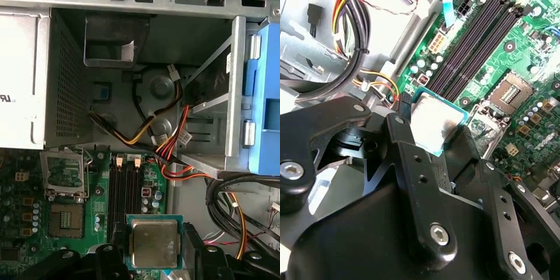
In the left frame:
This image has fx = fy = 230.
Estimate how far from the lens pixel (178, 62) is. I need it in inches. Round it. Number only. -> 10
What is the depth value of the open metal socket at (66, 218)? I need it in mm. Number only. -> 275
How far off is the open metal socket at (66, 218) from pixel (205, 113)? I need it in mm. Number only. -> 201
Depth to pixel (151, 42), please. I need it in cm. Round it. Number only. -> 20
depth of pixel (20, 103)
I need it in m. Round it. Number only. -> 0.13
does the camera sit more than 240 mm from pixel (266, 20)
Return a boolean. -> false
